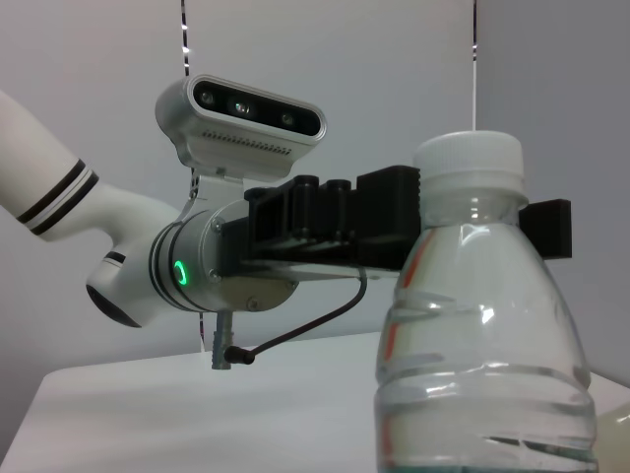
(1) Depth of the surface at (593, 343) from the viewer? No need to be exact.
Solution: 0.68m
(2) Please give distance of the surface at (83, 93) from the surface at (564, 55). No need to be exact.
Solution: 0.58m
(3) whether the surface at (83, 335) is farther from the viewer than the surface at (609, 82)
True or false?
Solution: true
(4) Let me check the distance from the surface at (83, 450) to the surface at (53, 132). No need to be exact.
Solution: 0.41m
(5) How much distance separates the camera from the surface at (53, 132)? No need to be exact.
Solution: 0.74m
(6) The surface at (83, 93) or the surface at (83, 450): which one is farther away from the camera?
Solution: the surface at (83, 93)
